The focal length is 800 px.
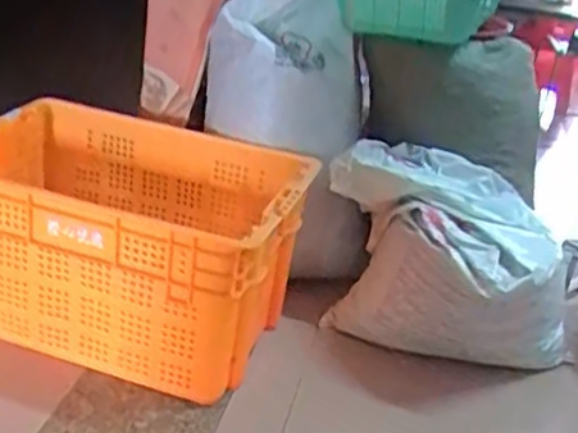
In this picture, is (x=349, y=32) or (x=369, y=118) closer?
(x=349, y=32)

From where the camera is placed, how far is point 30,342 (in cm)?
135.5

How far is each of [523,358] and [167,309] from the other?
2.329ft

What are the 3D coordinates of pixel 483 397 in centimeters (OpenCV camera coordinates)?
(37.0, 34.5, 154.7)

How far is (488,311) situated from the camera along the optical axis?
1.395m

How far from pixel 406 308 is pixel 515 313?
191mm

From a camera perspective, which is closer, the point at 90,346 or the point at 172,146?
the point at 90,346

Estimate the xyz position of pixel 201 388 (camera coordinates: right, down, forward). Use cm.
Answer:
(-14.1, 28.0, 129.7)

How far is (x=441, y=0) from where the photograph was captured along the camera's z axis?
126.2 centimetres

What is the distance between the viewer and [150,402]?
129.5 centimetres

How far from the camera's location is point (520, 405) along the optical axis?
151.4 cm

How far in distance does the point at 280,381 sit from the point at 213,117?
1.708 feet

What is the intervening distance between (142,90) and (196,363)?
25.59 inches

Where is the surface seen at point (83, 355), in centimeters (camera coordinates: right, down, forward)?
(-34.4, 23.4, 133.2)

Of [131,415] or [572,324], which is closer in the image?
[131,415]

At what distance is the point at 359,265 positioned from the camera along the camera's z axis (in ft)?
5.478

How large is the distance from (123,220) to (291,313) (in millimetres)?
561

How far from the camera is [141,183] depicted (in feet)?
5.219

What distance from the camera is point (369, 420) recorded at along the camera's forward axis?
1.465 metres

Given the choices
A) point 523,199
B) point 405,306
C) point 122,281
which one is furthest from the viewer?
point 523,199

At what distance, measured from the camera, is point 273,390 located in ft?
4.919

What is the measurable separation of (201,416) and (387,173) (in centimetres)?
54.3

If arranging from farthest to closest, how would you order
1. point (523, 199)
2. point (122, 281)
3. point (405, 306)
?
point (523, 199) > point (405, 306) > point (122, 281)
